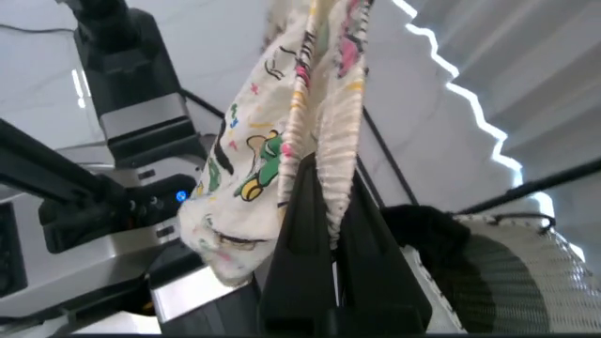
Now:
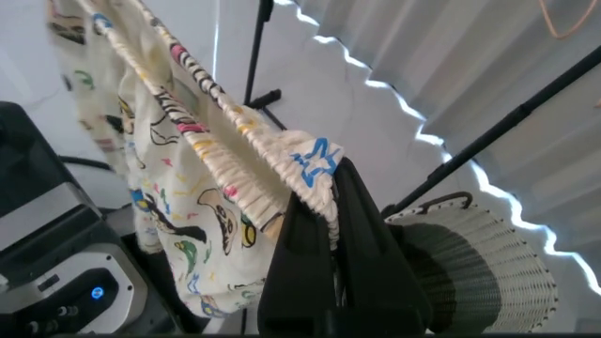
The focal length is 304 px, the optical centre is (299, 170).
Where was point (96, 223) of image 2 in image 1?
[192, 136]
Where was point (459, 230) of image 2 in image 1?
[523, 256]
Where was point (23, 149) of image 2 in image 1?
[150, 57]
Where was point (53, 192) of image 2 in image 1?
[166, 99]
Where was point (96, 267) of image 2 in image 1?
[185, 173]
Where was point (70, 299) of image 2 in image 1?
[160, 193]
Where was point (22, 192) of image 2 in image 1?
[140, 92]
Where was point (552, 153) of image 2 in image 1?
out of view
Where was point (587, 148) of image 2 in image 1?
out of view
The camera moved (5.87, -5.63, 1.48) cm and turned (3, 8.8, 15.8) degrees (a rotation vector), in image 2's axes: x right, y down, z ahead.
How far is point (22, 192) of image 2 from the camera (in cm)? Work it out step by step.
Same point in image 1: (140, 92)
Lens distortion: too large to triangulate
Estimated depth ~ 48.3 cm
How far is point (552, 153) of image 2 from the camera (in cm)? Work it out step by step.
Same point in image 1: out of view, so can't triangulate
Estimated depth ~ 116.6 cm
